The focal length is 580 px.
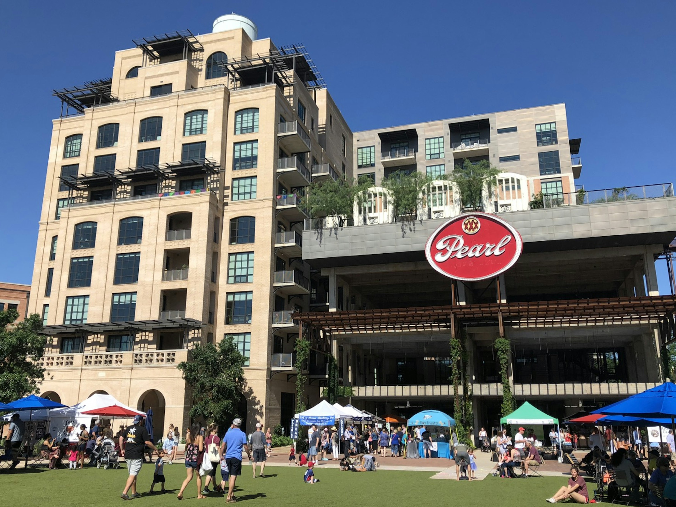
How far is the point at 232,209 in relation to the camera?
1969 inches

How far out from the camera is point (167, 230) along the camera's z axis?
49.1 meters

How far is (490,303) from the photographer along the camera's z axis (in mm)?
45375

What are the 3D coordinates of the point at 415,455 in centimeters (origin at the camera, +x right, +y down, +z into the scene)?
(437, 1136, 3253)

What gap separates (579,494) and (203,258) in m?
36.3

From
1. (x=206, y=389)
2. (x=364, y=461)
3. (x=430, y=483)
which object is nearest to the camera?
(x=430, y=483)

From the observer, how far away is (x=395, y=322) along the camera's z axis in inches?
1683

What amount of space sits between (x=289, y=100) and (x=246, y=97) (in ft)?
19.1

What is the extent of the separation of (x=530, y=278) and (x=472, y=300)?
22.3 feet

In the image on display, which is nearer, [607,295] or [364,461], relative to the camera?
[364,461]

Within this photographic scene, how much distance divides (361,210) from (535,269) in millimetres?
15450

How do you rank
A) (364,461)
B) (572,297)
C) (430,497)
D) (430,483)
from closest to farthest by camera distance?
(430,497), (430,483), (364,461), (572,297)

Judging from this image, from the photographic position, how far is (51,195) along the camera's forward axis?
2184 inches

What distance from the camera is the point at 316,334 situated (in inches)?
1770

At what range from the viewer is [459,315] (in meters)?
40.7

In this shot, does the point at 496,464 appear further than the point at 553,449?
No

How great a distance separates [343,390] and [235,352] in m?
8.57

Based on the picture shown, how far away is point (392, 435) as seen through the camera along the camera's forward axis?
117ft

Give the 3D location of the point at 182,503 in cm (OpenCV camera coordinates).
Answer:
(-363, 583, 1355)

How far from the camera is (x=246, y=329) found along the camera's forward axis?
46.3m

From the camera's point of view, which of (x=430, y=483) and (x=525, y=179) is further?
(x=525, y=179)

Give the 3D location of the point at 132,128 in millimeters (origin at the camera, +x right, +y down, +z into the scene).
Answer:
(-18928, -11552, 54162)

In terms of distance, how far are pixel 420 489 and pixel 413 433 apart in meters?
20.0
